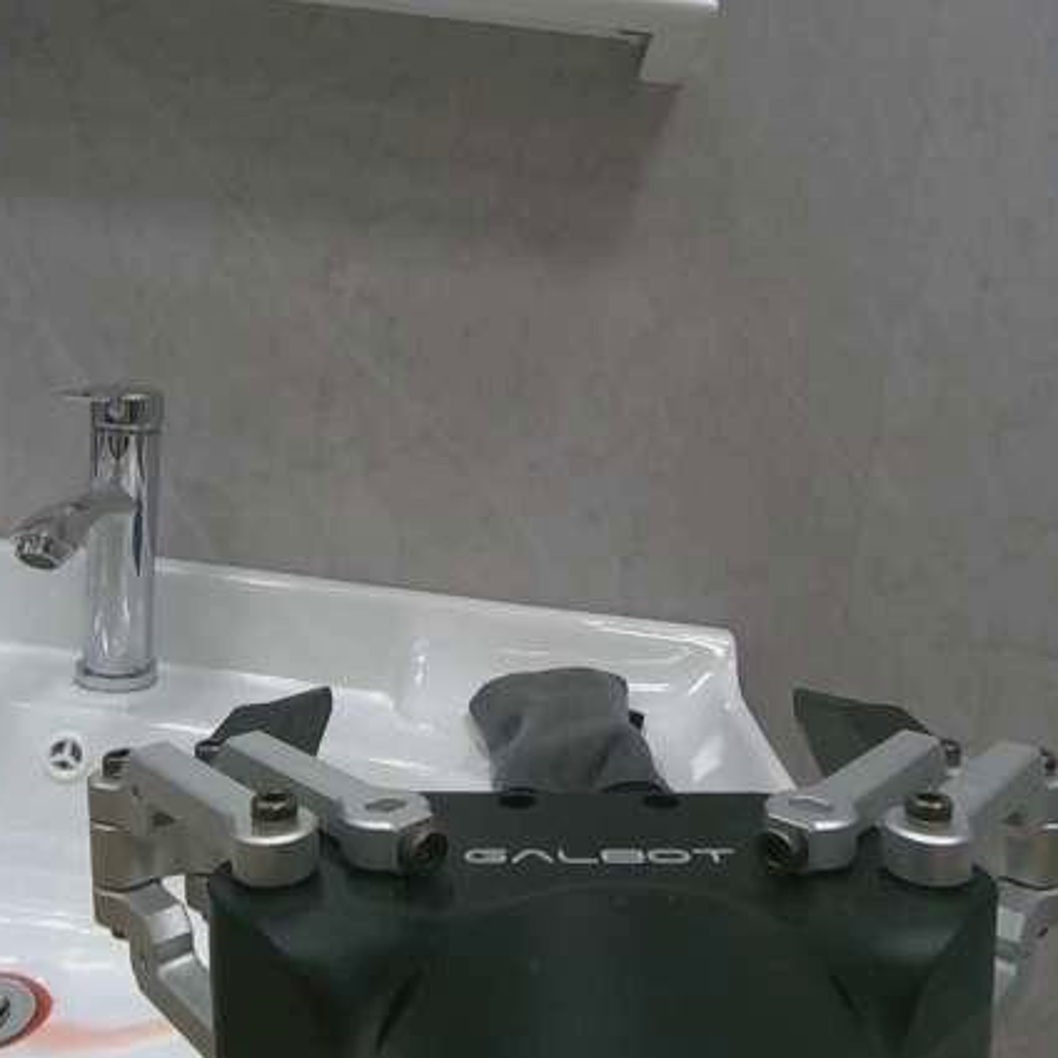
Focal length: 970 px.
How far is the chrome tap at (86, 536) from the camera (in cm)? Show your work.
Physical span: about 18.2 cm
Endpoints: (82, 682), (91, 392)
Apparent span = sqrt((91 - 82)^2 + (682 - 392)^2) = 290 px
Distance = focal length * physical span / apparent span = 970 * 18.2 / 290 = 60.9 cm
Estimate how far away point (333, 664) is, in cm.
65.3
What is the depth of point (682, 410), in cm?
65.7
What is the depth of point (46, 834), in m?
0.553
